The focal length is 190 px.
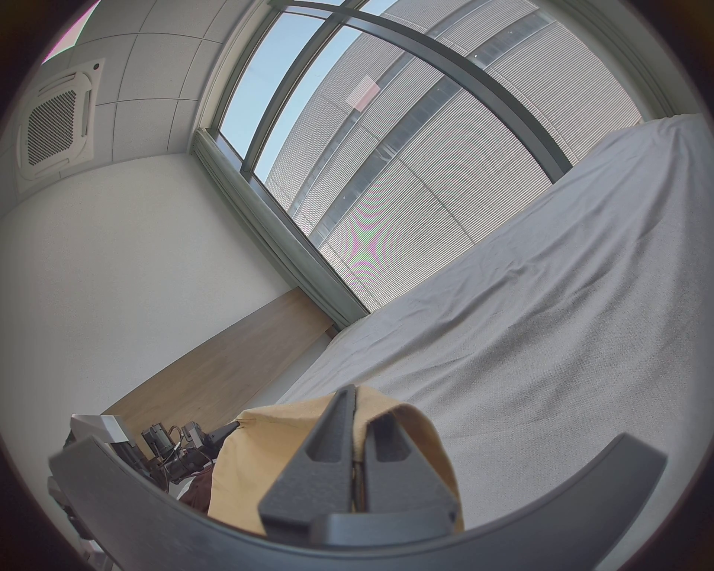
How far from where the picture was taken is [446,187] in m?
0.876

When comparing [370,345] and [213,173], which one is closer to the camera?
[370,345]

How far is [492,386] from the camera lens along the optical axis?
7.29 inches

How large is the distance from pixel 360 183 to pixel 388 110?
1.507 ft

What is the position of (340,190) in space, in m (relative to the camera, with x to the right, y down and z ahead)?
(-0.104, -0.608, 1.160)

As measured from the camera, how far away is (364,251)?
1.235 m

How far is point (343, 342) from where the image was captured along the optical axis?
3.382ft

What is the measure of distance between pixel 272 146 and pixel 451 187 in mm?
1369

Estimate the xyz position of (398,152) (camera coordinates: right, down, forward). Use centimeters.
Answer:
(22.9, -73.1, 91.4)

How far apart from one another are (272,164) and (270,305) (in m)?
1.129

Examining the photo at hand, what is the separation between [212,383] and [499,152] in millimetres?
1807

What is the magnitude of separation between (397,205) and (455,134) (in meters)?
0.495

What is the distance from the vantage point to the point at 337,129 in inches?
39.36

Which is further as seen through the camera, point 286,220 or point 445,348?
point 286,220

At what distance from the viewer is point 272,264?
146.1cm

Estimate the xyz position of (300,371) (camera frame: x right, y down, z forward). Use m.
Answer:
(-0.345, 0.531, 1.104)

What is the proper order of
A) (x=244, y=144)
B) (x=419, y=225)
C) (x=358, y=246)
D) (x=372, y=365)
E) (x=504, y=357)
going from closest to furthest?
(x=504, y=357), (x=372, y=365), (x=419, y=225), (x=358, y=246), (x=244, y=144)

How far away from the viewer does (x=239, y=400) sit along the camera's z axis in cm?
78.5

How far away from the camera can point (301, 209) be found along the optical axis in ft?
4.445

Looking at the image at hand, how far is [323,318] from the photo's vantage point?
4.555 ft

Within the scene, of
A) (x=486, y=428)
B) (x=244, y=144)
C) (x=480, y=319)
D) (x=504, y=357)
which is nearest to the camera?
(x=486, y=428)

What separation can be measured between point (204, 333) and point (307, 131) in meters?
1.441

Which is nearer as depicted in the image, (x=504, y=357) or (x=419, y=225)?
(x=504, y=357)
